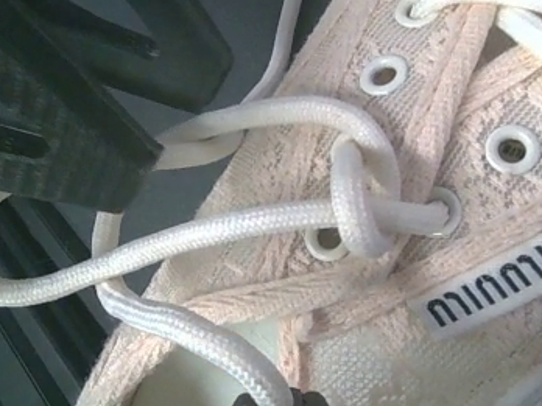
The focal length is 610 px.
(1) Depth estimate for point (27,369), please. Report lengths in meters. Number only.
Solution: 0.238
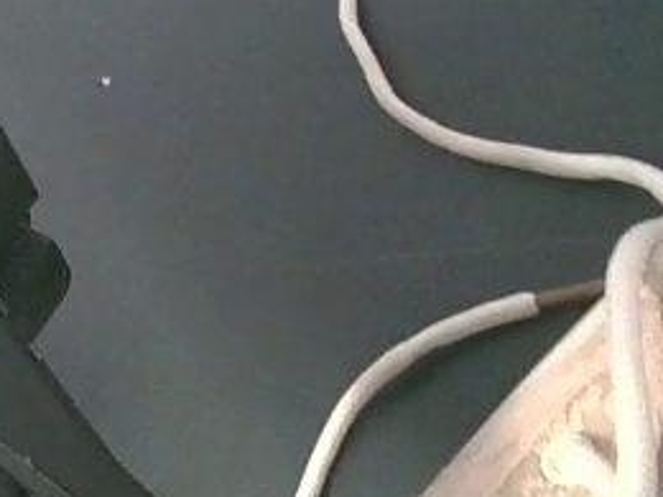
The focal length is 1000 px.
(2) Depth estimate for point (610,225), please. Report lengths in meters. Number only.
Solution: 0.241
